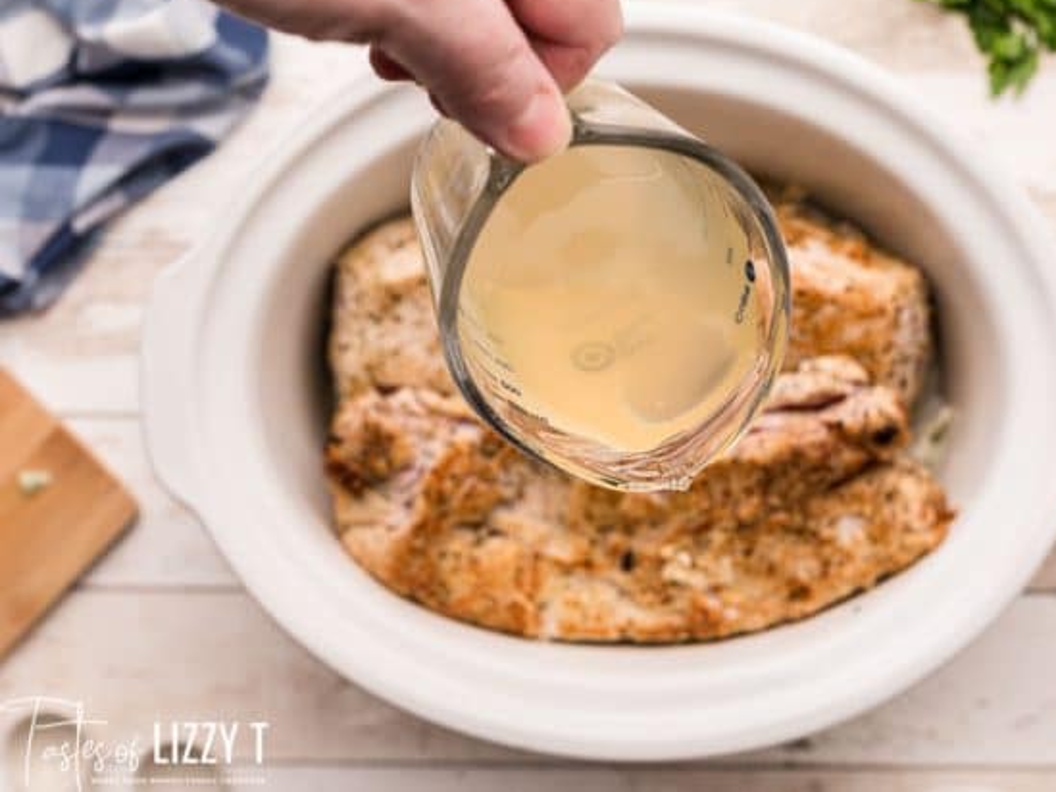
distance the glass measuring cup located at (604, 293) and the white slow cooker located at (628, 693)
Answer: 18.9 cm or so.
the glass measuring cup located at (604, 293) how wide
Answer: Maybe 9.7 cm.
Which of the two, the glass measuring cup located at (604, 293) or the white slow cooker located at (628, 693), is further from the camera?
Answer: The white slow cooker, it's more distant.
